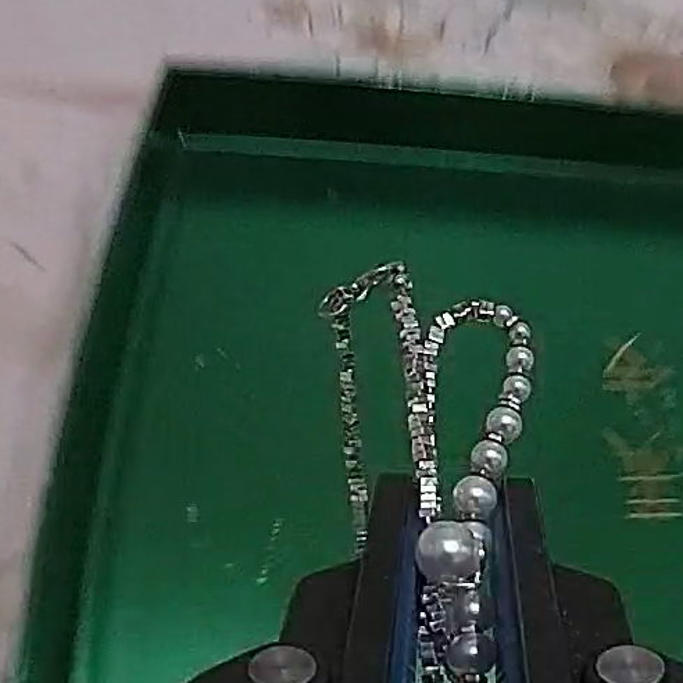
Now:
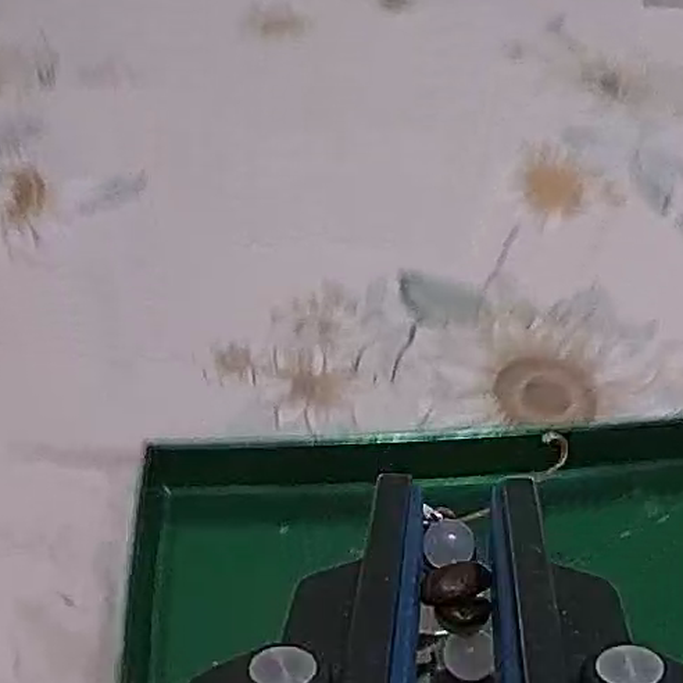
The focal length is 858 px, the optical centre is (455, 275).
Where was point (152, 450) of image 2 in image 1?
[172, 77]
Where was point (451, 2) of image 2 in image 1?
out of view
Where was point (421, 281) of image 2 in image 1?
out of view
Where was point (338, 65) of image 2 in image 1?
out of view
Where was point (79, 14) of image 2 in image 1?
out of view
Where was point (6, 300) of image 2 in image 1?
out of view
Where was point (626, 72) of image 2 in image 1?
out of view
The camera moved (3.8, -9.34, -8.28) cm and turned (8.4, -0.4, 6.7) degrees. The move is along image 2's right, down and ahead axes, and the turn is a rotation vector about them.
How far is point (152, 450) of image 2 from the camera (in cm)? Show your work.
Same point in image 1: (172, 77)
Lens distortion: too large to triangulate
Estimated depth ≈ 35.6 cm
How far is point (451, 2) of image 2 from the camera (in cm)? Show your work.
Same point in image 1: out of view, so can't triangulate
Estimated depth ≈ 80.8 cm
